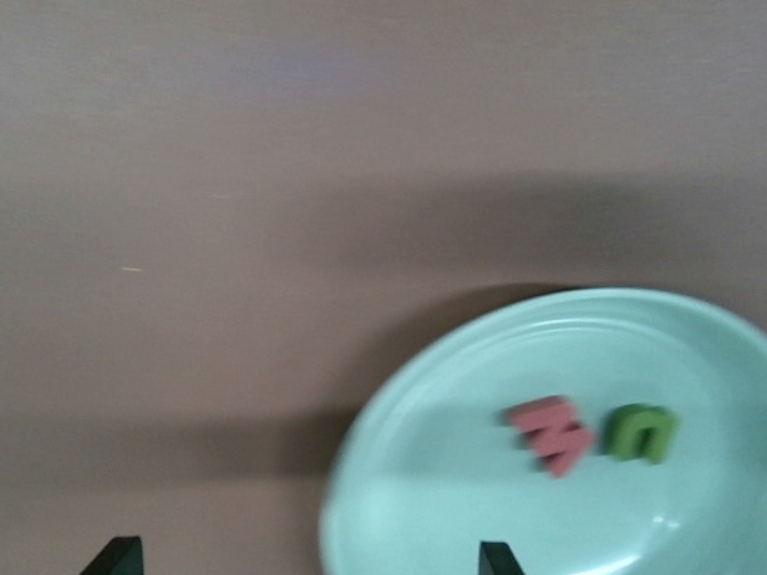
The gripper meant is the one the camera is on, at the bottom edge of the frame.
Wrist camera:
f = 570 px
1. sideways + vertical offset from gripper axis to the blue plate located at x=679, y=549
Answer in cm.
15.9 centimeters to the right; 4.3 centimeters down
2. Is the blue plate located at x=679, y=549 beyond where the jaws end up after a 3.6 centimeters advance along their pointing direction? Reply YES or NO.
YES
